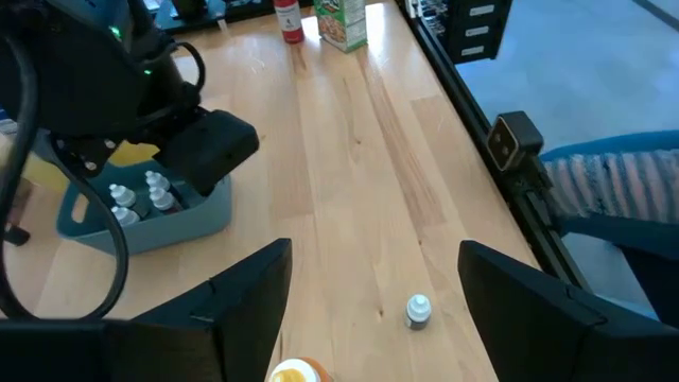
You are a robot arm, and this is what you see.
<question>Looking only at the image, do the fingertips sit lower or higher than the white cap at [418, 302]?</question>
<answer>Higher</answer>
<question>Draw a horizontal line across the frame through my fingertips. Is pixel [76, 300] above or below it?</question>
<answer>Below</answer>
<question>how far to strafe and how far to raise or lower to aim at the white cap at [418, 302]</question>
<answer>Right 45 mm and down 105 mm</answer>
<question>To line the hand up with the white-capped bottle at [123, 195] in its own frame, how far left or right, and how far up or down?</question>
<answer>Left 233 mm and down 64 mm</answer>
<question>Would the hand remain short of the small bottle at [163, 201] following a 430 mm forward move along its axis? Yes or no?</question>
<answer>No</answer>
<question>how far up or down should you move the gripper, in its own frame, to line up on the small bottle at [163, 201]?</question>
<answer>Down 68 mm</answer>
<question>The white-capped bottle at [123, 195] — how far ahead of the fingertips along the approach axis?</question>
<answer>226 mm</answer>
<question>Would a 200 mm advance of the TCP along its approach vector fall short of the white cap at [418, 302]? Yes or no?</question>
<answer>No</answer>
